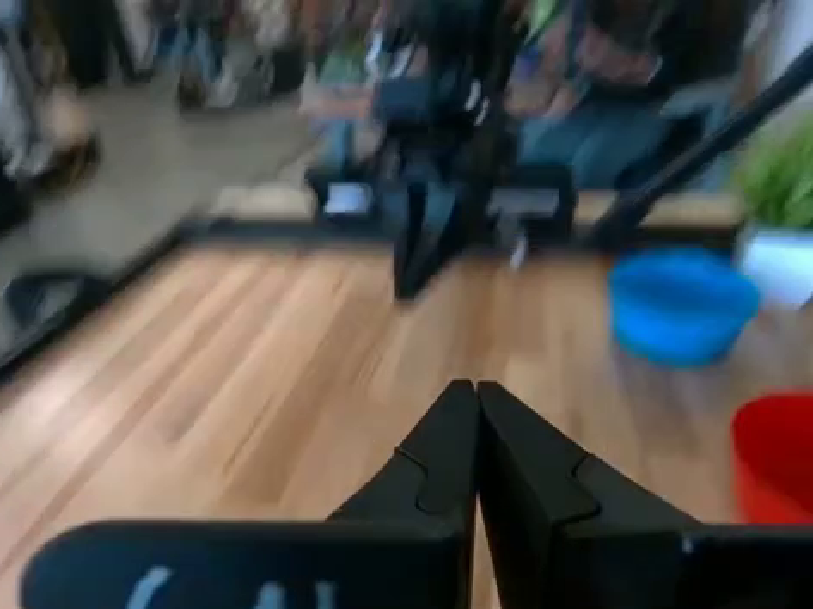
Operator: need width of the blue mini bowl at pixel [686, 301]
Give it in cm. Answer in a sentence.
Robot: To grasp the blue mini bowl at pixel [686, 301], the gripper must open about 11.2 centimetres.
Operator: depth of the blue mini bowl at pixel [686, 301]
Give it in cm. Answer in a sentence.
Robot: In this image, the depth of the blue mini bowl at pixel [686, 301] is roughly 50.0 centimetres.
